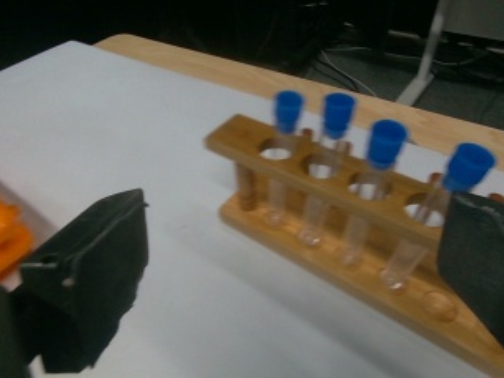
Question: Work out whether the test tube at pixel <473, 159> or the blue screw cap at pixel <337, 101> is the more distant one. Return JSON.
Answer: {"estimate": "blue screw cap"}

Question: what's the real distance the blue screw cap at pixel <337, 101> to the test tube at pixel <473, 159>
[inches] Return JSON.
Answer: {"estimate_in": 2.6}

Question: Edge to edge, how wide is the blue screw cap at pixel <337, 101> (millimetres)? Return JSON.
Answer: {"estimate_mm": 12}

